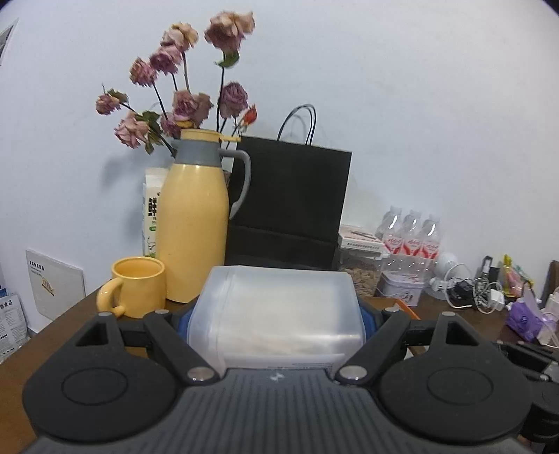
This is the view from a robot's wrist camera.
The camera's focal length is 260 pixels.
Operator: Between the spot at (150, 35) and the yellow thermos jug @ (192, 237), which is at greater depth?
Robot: The farther one is the spot at (150, 35).
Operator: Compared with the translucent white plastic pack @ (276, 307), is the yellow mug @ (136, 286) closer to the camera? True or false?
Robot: false
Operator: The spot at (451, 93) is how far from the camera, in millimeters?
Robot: I'd say 564 mm.
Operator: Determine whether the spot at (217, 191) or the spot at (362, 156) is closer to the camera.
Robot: The spot at (217, 191), by the look of it.
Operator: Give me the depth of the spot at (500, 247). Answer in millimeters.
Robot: About 656 mm.
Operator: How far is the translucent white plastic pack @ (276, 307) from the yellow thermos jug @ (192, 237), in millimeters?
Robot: Around 351 mm, point to point.
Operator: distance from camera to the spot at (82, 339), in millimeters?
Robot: That's 68 mm.
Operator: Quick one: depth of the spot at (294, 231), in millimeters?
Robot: About 569 mm.
